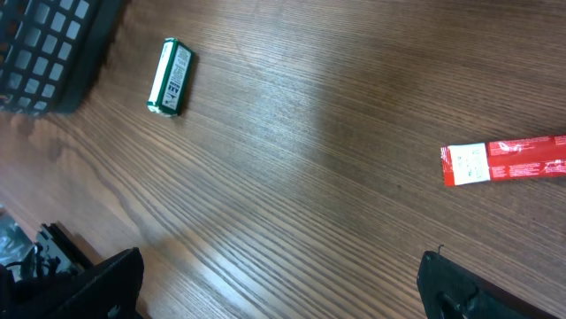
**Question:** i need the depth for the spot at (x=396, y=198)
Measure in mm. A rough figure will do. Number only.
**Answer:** 260

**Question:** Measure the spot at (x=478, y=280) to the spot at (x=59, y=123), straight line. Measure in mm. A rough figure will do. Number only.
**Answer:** 648

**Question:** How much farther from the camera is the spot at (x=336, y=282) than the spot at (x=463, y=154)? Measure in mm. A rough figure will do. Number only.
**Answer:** 41

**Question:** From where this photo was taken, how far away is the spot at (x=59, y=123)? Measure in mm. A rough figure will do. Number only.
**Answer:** 522

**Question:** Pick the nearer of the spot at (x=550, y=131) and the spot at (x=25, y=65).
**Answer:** spot at (x=550, y=131)

